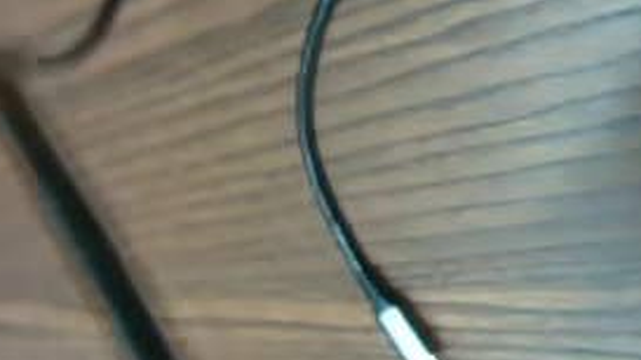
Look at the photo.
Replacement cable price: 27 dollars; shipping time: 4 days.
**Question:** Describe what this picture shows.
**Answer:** A blurry close-up shows a thin dark cable with a pale silvery end on a brown wood-grain surface, with a thicker dark bar-like object at the left.

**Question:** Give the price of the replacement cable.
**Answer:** The replacement cable costs 27 dollars.

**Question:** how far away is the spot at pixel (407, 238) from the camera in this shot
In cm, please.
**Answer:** Estimated at 25.5 centimetres.

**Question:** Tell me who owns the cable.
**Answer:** Can't tell from the photo.

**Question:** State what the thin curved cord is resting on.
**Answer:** The cord is on a brown surface with a wood-grain pattern.

